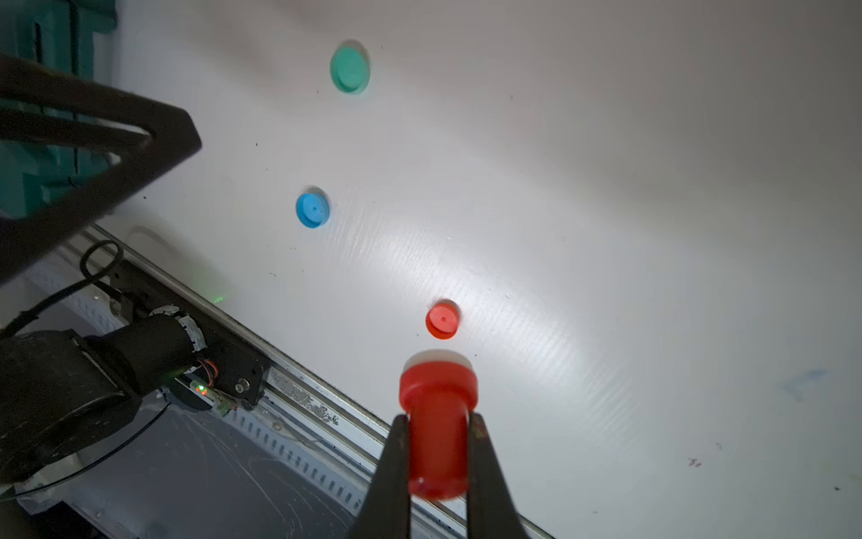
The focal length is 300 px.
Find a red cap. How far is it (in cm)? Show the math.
Location: (443, 320)
Endpoints: (436, 337), (450, 301)
Apparent size = √((450 − 436)² + (337 − 301)²) = 39 px
True size ≈ 3.1 cm
Distance = focal length × true size ÷ apparent size = 300 × 3.1 ÷ 39 = 23.8 cm
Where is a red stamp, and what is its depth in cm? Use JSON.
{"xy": [438, 387], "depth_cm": 9.5}
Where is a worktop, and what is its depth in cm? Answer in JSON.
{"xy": [607, 234], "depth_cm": 19.2}
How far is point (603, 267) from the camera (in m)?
0.198
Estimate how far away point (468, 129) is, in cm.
19.6
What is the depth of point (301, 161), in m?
0.231
